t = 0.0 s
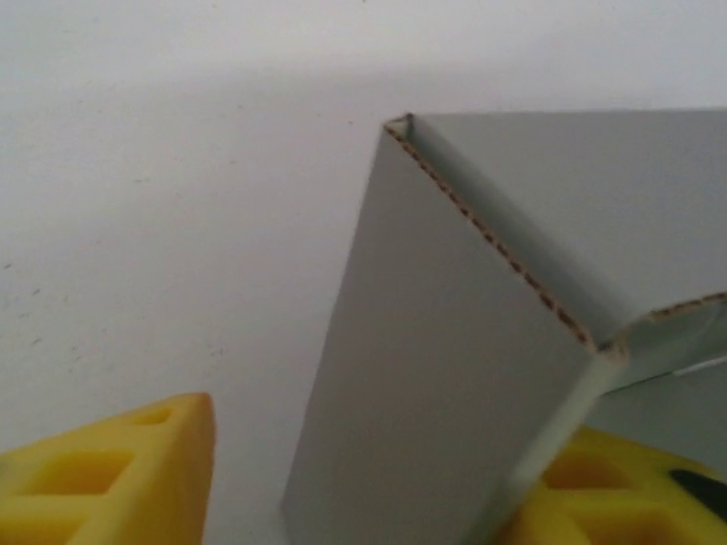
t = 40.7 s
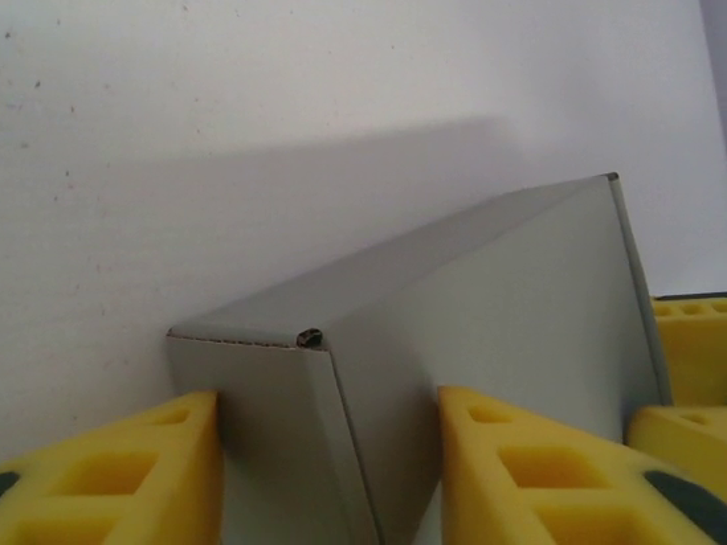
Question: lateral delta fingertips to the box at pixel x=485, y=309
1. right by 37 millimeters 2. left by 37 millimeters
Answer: 1.

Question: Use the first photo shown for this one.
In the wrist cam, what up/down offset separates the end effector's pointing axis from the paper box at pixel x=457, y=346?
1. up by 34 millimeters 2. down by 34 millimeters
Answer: 1.

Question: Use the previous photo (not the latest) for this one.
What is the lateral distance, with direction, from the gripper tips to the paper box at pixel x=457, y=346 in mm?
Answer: Right by 15 millimeters.

